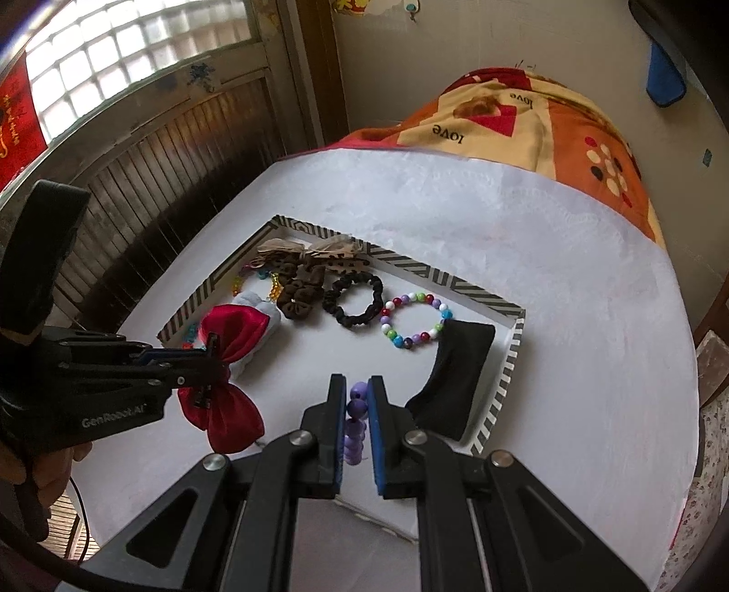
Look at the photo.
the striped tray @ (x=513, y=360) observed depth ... 8 inches
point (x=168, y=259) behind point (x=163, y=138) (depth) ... 5 inches
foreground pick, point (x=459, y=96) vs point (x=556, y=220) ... Point (x=556, y=220)
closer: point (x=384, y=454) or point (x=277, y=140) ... Point (x=384, y=454)
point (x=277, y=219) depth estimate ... 14 inches
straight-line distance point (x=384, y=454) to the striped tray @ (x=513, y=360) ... 7 inches
